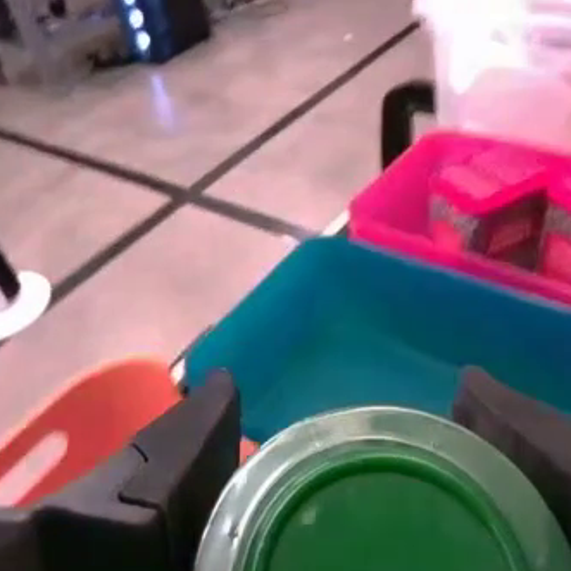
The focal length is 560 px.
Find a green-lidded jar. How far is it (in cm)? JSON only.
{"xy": [390, 520], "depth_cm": 6.8}
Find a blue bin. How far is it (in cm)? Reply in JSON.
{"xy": [418, 338], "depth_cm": 34.2}
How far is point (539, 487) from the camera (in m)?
0.072
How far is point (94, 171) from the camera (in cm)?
248.9
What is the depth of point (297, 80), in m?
2.947
